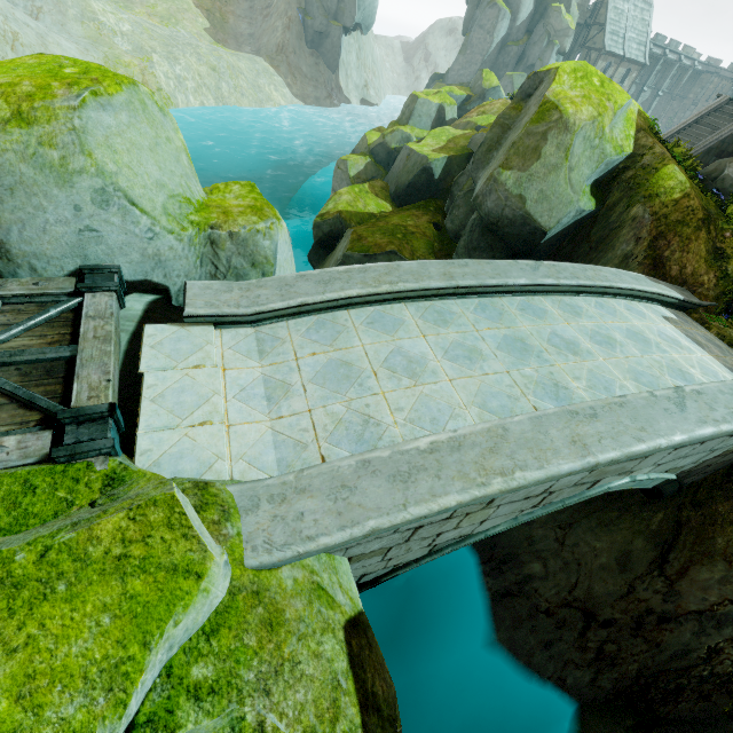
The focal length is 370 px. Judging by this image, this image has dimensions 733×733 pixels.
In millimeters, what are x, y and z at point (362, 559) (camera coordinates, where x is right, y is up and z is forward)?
(-47, -2279, 4328)

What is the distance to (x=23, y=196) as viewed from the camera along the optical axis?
4.29 metres

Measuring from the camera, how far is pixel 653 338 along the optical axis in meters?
6.56

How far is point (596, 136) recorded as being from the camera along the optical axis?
367 inches

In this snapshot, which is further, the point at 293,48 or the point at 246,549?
the point at 293,48

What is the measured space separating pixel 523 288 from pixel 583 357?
1.52 metres

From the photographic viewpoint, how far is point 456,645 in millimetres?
10164

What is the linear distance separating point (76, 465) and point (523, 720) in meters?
12.7

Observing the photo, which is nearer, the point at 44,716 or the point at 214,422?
the point at 44,716

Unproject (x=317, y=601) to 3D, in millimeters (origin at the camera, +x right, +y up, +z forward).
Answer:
(-430, -2077, 3234)

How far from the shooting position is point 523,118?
9984 mm

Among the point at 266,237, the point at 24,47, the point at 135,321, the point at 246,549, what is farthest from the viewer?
the point at 24,47

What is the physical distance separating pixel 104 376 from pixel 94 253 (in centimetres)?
219

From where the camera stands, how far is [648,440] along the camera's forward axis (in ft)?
13.4

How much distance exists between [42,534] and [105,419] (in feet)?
4.75

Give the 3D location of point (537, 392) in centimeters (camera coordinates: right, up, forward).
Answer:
(225, -34, 482)

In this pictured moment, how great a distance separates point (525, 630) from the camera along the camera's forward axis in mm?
9609

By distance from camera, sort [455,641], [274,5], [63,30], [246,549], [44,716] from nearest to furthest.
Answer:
[44,716]
[246,549]
[455,641]
[63,30]
[274,5]

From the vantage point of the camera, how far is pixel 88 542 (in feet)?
7.35

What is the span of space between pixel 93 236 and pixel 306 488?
4439 mm

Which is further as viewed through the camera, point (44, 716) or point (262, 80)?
point (262, 80)

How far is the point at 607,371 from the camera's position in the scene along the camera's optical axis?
5418mm

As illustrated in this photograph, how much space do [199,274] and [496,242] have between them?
9160 millimetres
